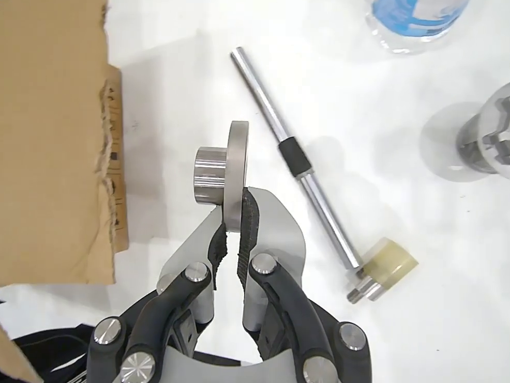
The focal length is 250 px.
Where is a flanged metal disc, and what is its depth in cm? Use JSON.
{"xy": [236, 163], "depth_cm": 11.7}
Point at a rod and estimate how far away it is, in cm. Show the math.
Location: (283, 144)
Edge pixels: (234, 50), (357, 268)
Size in the image = sqrt((357 - 234)**2 + (268 - 50)**2) = 250 px
True size ~ 23.5 cm
Distance = focal length * true size / size in the image = 250 * 23.5 / 250 = 23.5 cm
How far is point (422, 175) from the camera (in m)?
0.190
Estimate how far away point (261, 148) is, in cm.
24.8
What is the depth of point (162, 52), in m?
0.290
